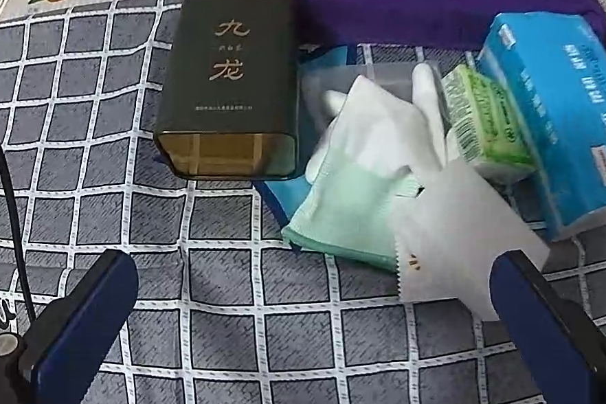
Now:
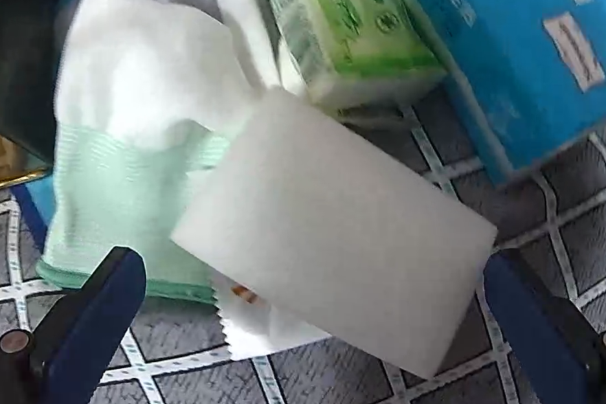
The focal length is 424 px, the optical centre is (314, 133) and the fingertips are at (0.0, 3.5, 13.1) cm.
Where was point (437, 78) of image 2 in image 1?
[530, 171]
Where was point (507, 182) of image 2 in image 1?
[558, 238]
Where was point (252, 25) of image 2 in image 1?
[435, 118]
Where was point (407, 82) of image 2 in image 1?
[514, 169]
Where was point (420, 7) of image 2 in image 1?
[526, 128]
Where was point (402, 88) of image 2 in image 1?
[512, 172]
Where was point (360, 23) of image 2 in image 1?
[497, 133]
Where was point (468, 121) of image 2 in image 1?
[542, 198]
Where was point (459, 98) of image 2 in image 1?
[539, 184]
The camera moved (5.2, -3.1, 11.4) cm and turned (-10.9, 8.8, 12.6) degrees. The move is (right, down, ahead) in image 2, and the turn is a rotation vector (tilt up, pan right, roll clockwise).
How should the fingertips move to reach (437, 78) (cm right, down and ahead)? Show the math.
Match in image 1: (530, 171)
Lens distortion: significant, but it mostly cancels in the depth
Without the rotation = (530, 171) rotated by (10.9, -8.8, -12.6) degrees = (450, 52)
Shift in y = 52 - 78 = -26 px
Pixels from centre = 52 - 133 = -81 px
Depth = (focal length * move down - pixels from centre * move ahead) / shift = (424 * (-3.1) - (-81) * 11.4) / (-26) = (-1314.4 - (-923.4)) / (-26) = -391 / (-26) = 15.0 cm
Right of the camera ≈ 4.5 cm
Down from the camera ≈ -2.0 cm
From the fingertips = (right, down, depth) - fingertips = (4.5, -2.0, 15.0) - (0.0, 3.5, 13.1) = (4.5, -5.5, 1.9) cm
Between the fingers? no
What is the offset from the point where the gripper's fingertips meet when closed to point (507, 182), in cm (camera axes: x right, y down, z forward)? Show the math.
Match in image 1: (558, 238)
Lens distortion: too large to triangulate
Estimated depth ≈ 14.7 cm
Right of the camera ≈ 7.2 cm
Down from the camera ≈ 1.9 cm
From the fingertips = (right, down, depth) - fingertips = (7.2, 1.9, 14.7) - (0.0, 3.5, 13.1) = (7.2, -1.6, 1.6) cm
Between the fingers? no
